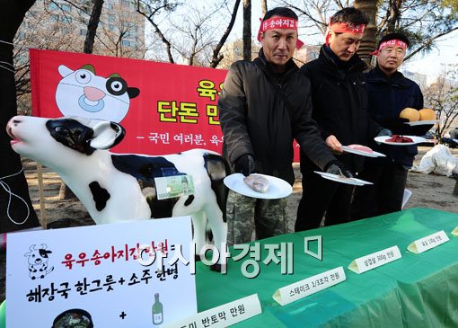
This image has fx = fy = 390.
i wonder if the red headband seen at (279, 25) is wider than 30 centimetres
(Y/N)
N

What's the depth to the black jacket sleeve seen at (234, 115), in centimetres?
175.5 centimetres

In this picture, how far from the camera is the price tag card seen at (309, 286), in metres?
1.392 metres

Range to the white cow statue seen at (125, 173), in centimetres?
138.6 centimetres

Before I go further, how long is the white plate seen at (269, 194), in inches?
9.6 inches

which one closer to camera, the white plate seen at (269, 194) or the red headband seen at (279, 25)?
the white plate

